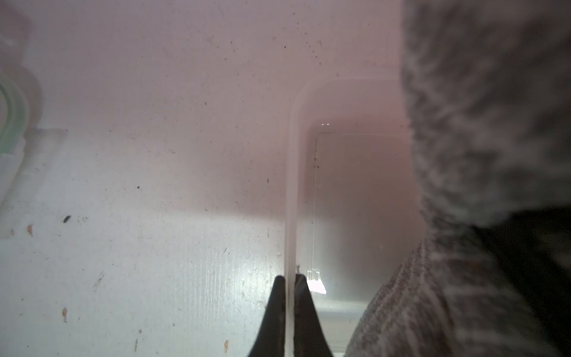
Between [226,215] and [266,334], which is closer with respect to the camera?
[266,334]

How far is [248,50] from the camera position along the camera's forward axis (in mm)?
140

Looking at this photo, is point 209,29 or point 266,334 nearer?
point 266,334

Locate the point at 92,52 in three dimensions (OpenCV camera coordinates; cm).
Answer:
(-13.3, -7.9, 13.6)

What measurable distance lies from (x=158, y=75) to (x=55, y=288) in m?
0.163

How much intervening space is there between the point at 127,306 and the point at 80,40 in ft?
0.587

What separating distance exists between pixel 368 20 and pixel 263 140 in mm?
109

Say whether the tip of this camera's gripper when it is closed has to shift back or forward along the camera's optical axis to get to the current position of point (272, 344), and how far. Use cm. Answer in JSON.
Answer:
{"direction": "back", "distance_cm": 3.6}

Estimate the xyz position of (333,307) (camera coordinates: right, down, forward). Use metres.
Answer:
(0.036, 0.095, 0.154)

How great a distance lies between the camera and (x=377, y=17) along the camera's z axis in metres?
0.142

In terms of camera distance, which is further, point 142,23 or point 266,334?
point 142,23

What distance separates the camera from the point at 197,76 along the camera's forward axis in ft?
0.458

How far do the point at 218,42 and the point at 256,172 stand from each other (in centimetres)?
8.9

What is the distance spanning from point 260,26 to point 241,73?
3.3cm

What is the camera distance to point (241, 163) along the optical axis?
5.67 inches

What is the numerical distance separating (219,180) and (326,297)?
11.6cm

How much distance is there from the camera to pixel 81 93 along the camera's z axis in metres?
0.137

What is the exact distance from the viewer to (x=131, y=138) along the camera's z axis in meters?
0.140

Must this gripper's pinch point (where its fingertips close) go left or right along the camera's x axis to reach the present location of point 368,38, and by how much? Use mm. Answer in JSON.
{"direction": "right", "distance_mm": 58}

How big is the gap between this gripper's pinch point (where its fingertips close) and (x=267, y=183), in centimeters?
6.9

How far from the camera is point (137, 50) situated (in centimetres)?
13.7

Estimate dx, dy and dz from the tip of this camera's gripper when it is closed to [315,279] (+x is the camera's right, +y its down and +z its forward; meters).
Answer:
(0.022, 0.023, 0.056)

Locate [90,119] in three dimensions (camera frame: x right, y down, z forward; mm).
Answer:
(-136, -37, 138)

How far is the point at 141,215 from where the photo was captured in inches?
5.65

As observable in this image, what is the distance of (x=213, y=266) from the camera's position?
5.85 inches
